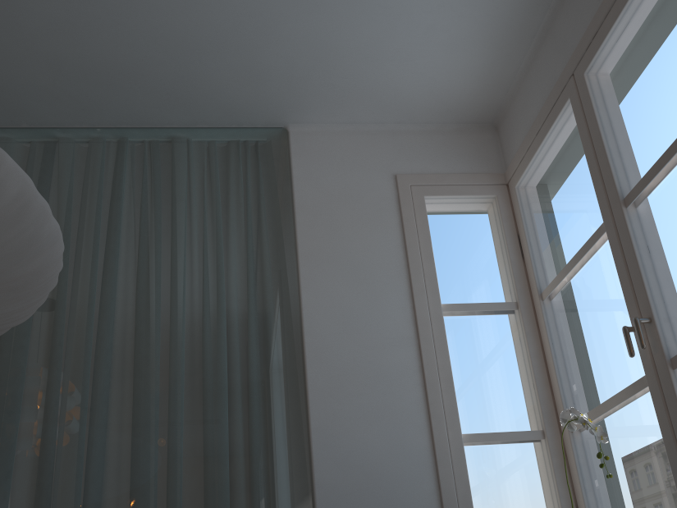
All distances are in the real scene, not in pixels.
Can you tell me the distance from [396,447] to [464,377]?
2808 cm

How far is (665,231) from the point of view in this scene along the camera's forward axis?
25890 mm

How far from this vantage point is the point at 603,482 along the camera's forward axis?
33.4m

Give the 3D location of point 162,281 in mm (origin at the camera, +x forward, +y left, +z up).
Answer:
(2815, 690, -109)

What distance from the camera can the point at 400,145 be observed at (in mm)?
3268

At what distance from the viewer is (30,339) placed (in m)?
2.64

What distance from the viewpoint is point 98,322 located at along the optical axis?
2700mm

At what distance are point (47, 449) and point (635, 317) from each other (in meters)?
1.97

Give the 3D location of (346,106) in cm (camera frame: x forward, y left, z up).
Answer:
(316, -3, 63)

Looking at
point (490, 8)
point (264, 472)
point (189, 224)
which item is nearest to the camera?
point (264, 472)

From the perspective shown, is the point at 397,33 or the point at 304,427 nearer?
the point at 304,427

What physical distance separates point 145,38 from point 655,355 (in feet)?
6.71

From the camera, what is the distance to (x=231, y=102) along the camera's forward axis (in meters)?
3.06

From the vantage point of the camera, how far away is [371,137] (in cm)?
327

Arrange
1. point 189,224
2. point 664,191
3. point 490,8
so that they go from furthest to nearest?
1. point 664,191
2. point 189,224
3. point 490,8

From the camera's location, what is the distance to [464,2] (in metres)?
2.71

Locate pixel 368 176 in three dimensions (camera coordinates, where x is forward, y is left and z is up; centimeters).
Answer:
(317, -13, 34)

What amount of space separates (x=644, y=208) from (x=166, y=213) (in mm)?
34257

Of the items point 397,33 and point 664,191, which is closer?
point 397,33

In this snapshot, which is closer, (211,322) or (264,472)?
(264,472)

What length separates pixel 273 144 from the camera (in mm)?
3189

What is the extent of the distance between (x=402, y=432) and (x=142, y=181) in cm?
147

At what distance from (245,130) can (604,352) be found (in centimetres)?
2599
